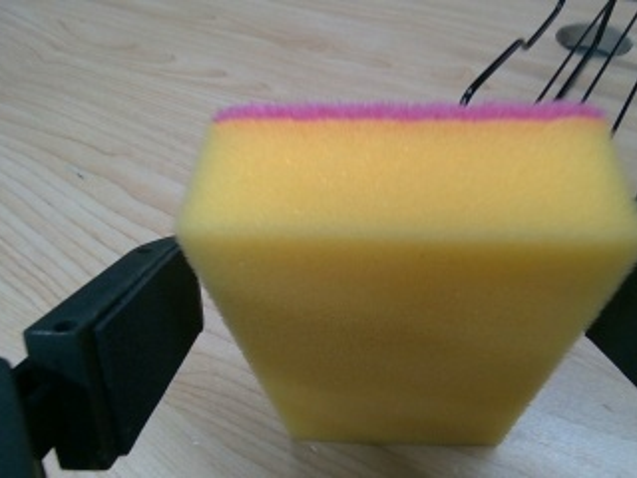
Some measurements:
- With the surface at (x=114, y=208) as zero, what's the depth of the surface at (x=16, y=144)?
- 47 millimetres
- Based on this photo, what's the distance between the surface at (x=114, y=208) and the yellow sponge @ (x=411, y=269)?
- 205 millimetres
- Let me know the depth of the yellow sponge @ (x=411, y=269).
- 66 millimetres
- Can you measure the surface at (x=16, y=144) to the surface at (x=307, y=269)?
- 284 millimetres
- Where along the depth axis is the surface at (x=269, y=228), counting from the camera?
- 65 millimetres
- Is the surface at (x=448, y=130) nearer than 40 millimetres to the camera or not?
- no
- How far into the scene is the surface at (x=307, y=269), counting from the camera?
- 69 millimetres
